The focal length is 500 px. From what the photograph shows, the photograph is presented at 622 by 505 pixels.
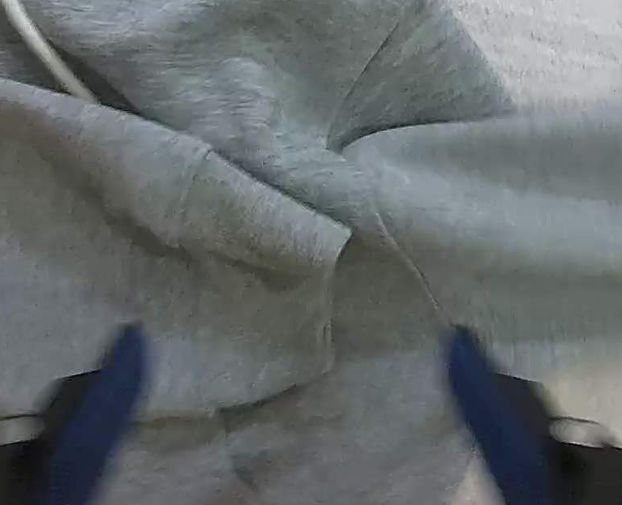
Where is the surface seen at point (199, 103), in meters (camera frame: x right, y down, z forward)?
(-0.034, -0.046, 0.148)

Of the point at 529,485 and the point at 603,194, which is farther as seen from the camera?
the point at 603,194

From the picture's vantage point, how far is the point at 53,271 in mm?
155

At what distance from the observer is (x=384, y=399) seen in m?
0.184

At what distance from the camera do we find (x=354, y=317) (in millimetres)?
175

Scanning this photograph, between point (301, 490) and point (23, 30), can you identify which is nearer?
point (23, 30)

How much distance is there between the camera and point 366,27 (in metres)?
0.158

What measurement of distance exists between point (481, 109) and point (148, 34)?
0.388 ft

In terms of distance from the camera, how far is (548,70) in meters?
0.189

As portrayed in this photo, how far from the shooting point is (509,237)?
0.554 ft

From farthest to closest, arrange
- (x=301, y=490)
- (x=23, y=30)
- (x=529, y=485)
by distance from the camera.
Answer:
(x=301, y=490) → (x=23, y=30) → (x=529, y=485)

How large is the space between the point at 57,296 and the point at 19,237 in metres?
0.024

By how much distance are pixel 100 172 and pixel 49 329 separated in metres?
0.060

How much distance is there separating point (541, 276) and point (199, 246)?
0.416ft

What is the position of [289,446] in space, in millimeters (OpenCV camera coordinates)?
(-8, 76, 187)

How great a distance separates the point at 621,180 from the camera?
0.180 metres

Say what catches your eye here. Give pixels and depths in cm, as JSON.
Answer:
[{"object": "grey hoodie", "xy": [151, 136], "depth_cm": 13.7}]

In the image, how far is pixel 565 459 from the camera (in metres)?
0.080
